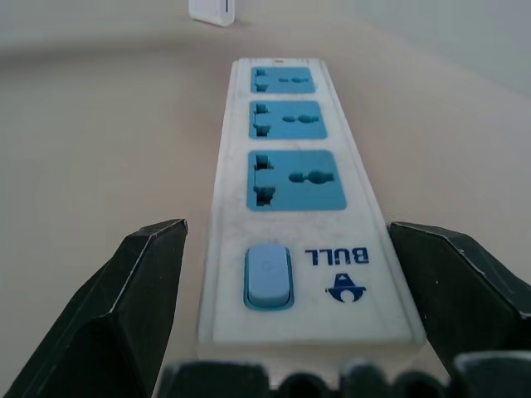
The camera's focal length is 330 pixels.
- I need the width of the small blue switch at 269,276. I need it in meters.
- 0.012 m.
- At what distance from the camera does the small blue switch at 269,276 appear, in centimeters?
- 8.3 cm.
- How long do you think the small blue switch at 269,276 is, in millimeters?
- 18 mm.
